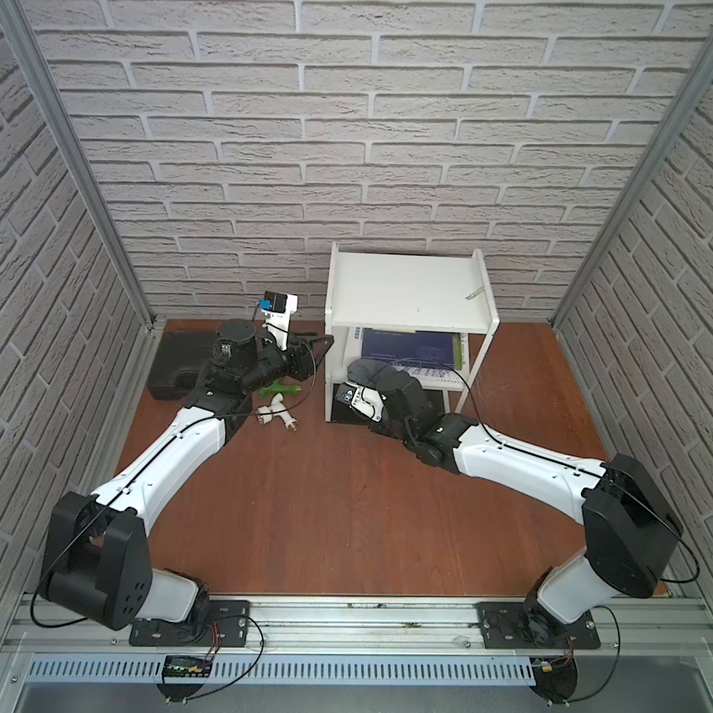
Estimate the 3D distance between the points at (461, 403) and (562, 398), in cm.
34.3
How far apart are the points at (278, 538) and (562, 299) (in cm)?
97.9
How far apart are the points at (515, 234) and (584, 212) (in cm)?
15.4
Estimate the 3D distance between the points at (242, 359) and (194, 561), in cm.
45.7
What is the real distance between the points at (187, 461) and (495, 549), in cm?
63.8
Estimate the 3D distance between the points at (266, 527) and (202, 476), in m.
0.184
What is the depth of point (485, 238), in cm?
106.8
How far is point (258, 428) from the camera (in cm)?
100.4
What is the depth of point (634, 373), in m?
0.953
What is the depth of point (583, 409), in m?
1.047
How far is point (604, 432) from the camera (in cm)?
106.1
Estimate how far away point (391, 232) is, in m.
1.055
